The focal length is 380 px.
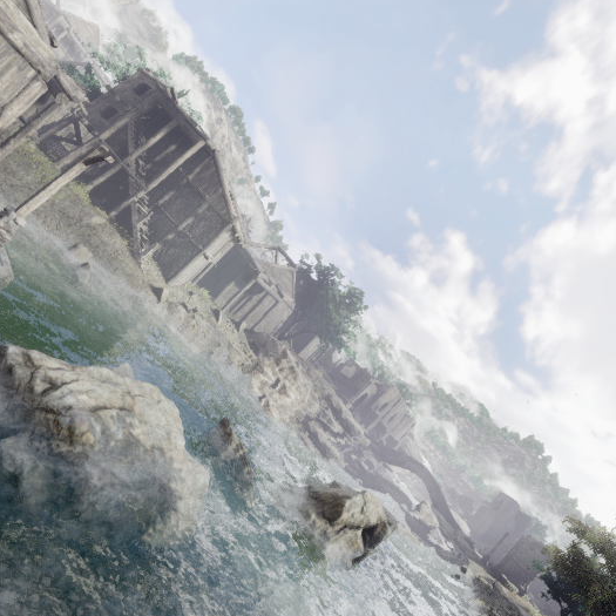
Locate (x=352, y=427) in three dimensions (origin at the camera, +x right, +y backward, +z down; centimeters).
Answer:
(540, -4525, 1441)

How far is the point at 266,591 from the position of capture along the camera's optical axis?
11.7 metres

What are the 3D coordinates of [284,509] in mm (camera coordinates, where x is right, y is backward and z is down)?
(-943, -15337, 8186)

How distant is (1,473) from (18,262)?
1055 centimetres

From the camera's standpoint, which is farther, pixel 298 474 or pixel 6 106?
pixel 298 474

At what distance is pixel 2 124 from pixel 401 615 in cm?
2549

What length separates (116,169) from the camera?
1005 inches

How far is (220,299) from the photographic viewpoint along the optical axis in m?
36.7

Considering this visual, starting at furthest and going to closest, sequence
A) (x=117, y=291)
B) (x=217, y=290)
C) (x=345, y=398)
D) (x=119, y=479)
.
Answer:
1. (x=345, y=398)
2. (x=217, y=290)
3. (x=117, y=291)
4. (x=119, y=479)

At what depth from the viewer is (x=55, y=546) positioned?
7271mm

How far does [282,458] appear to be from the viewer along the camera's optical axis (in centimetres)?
2391

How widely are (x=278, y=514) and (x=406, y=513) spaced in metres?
32.3

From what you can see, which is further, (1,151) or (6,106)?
(1,151)

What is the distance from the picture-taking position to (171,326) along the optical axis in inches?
941

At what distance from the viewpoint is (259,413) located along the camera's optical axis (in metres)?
27.3

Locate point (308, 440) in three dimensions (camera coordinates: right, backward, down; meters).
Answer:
(0.02, -34.23, 12.04)

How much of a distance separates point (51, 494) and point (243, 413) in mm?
16748

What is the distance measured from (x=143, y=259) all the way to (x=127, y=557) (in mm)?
20958

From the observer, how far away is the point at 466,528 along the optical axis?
224ft

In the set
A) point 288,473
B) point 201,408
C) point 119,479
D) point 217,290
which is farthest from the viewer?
point 217,290

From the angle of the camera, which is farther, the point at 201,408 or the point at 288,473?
the point at 288,473

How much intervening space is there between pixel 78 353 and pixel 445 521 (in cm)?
5144

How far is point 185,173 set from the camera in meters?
28.2
